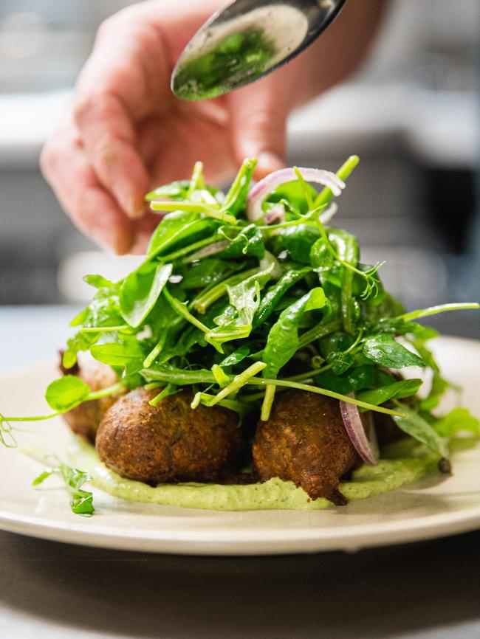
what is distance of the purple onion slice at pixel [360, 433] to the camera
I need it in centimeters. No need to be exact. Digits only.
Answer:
44
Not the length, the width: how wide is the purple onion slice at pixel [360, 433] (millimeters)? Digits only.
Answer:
8
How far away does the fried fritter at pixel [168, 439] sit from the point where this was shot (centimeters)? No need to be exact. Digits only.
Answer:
44
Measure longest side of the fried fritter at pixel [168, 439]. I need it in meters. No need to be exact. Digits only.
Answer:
0.05
